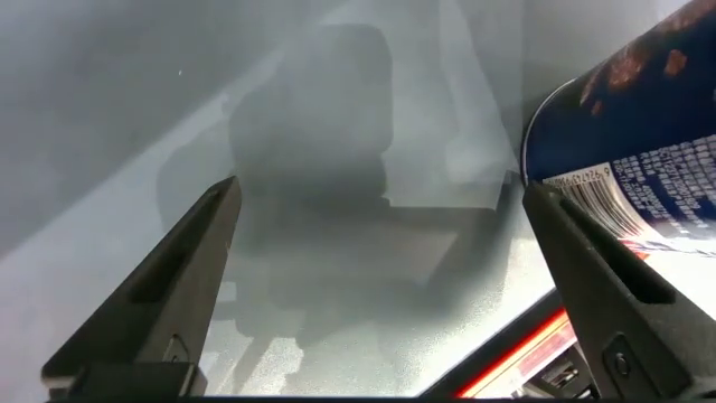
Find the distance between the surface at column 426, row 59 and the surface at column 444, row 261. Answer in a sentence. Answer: It's about 0.079 m.
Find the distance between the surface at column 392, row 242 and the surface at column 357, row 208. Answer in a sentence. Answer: It's about 0.018 m.
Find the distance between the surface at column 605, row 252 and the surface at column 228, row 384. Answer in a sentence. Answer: It's about 0.133 m.
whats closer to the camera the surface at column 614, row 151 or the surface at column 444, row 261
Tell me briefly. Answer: The surface at column 614, row 151, I think.
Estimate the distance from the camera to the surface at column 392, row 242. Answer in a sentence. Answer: The surface at column 392, row 242 sits about 0.140 m away.
